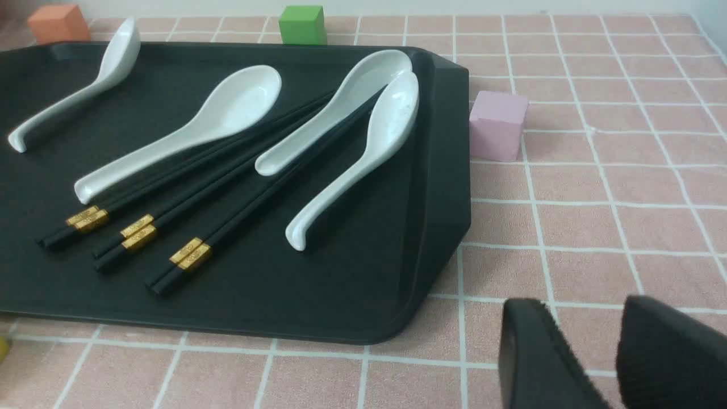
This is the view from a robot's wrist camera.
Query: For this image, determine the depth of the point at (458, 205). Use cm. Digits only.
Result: 31.2
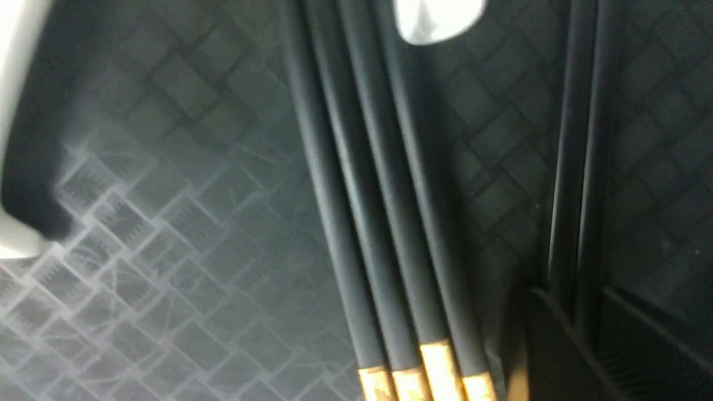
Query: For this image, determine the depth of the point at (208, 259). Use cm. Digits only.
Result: 12.7
